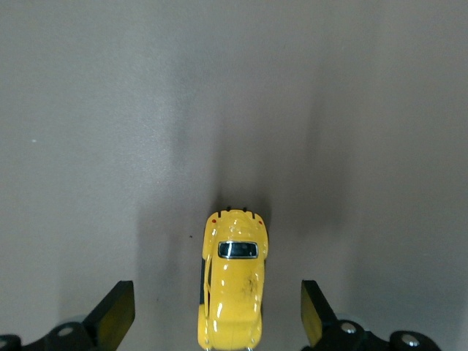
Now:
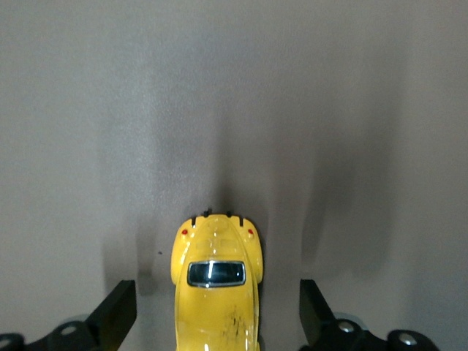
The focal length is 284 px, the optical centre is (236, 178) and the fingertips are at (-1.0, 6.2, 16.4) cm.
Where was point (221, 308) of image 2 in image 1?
[242, 273]
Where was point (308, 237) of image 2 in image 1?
[298, 229]
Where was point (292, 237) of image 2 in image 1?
[287, 228]
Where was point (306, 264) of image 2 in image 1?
[296, 250]
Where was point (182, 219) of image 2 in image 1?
[209, 212]
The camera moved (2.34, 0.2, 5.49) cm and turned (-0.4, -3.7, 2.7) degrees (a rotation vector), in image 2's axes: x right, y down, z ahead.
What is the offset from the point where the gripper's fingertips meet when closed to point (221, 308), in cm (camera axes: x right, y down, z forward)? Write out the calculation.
In image 1: (242, 273)
Lens distortion: small
Corrected for the turn = (242, 273) rotated by (0.4, 3.7, -2.7) degrees = (265, 270)
Parallax in x = 265 - 221 = 44 px
Pixels from centre = 265 - 236 = 29 px
Depth = (focal length · move right - pixels from centre · move ahead) / parallax = (284 · 2.34 - 29 · 5.49) / 44 = (664.56 - 159.21) / 44 = 505.35 / 44 = 11.5 cm
Right of the camera = (x - centre x) · depth / focal length = (221 - 236) · 11.5 / 284 = -0.6 cm
Down from the camera = (y - centre y) · depth / focal length = (308 - 178) · 11.5 / 284 = 5.3 cm
From the fingertips = (right, down, depth) - fingertips = (-0.6, 5.3, 11.5) - (-1.0, 6.2, 16.4) = (0.4, -0.9, -4.9) cm
Between the fingers? maybe
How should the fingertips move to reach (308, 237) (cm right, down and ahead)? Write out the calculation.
In image 1: (298, 229)
Lens distortion: small
Corrected for the turn = (298, 229) rotated by (0.4, 3.7, -2.7) degrees = (320, 224)
Parallax in y = 224 - 237 = -13 px
Pixels from centre = 224 - 178 = 46 px
Depth = (focal length · move down - pixels from centre · move ahead) / parallax = (284 · 0.2 - 46 · 5.49) / (-13) = (56.8 - 252.54) / (-13) = -195.74 / (-13) = 15.1 cm
Right of the camera = (x - centre x) · depth / focal length = (308 - 236) · 15.1 / 284 = 3.8 cm
Down from the camera = (y - centre y) · depth / focal length = (237 - 178) · 15.1 / 284 = 3.1 cm
From the fingertips = (right, down, depth) - fingertips = (3.8, 3.1, 15.1) - (-1.0, 6.2, 16.4) = (4.8, -3.1, -1.3) cm
Between the fingers? no
